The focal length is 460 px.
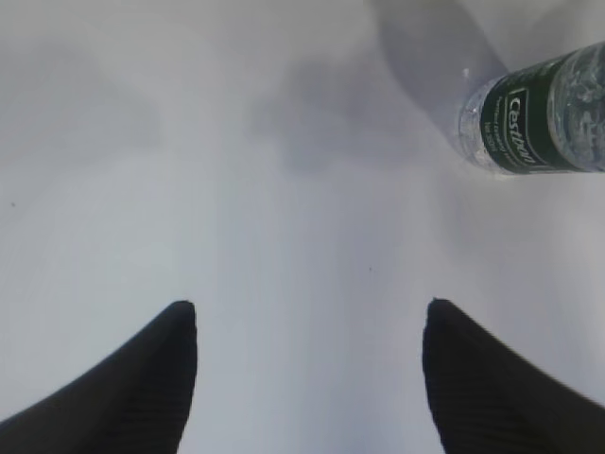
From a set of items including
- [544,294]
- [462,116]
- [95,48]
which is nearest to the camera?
[95,48]

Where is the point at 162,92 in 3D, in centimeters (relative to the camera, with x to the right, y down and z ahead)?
(-7.7, -6.6, 25.6)

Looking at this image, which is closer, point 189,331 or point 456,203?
point 189,331

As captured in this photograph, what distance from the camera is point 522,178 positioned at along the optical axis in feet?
1.00

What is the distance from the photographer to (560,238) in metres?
0.31

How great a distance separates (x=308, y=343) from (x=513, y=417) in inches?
8.42

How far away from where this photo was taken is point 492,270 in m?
0.30

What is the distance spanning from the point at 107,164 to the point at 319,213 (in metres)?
0.12

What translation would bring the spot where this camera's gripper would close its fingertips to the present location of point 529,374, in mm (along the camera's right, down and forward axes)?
(39, -3, -36)

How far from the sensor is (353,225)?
0.28m

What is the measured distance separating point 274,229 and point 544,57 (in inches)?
8.15

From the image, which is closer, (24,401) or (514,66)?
(24,401)

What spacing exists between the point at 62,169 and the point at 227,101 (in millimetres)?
94

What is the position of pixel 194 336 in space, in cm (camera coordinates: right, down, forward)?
(-2.7, 3.1, 11.8)

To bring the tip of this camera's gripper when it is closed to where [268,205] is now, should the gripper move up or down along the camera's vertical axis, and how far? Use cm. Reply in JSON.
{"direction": "up", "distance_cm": 3.5}

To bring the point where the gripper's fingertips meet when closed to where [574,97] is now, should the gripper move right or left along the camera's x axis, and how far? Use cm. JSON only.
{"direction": "right", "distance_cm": 11.6}

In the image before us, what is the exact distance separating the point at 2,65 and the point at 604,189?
1.220ft

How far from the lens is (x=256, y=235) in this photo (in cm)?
27.1

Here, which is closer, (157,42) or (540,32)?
(157,42)

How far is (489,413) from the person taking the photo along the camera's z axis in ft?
0.28

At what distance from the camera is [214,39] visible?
0.26m

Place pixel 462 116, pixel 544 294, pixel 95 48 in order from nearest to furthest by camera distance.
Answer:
pixel 95 48 < pixel 462 116 < pixel 544 294

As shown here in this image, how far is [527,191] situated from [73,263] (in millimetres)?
279

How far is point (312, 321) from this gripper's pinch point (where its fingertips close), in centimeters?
16.4

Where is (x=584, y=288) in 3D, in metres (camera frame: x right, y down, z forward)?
(0.192, 0.052, 0.320)

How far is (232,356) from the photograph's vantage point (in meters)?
0.27

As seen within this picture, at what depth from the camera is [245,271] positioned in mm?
271
